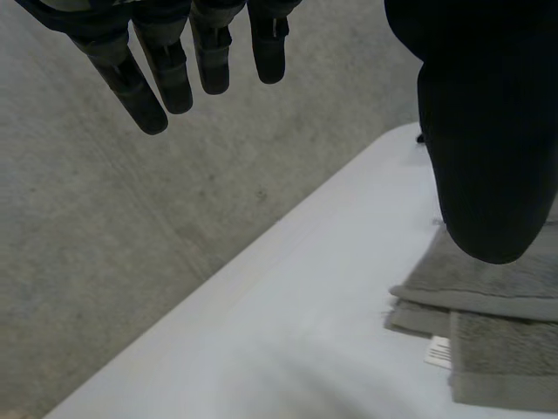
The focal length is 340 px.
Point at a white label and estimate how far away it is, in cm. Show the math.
Pixel: (440, 352)
Edges: (437, 365), (444, 337)
Apparent size = √((444 - 437)² + (365 - 337)²) = 29 px
Real size ≈ 2.6 cm
Depth = focal length · real size / apparent size = 340 · 2.6 / 29 = 30.5 cm
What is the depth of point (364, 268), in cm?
45.6
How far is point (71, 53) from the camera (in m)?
0.57
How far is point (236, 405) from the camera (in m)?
0.36
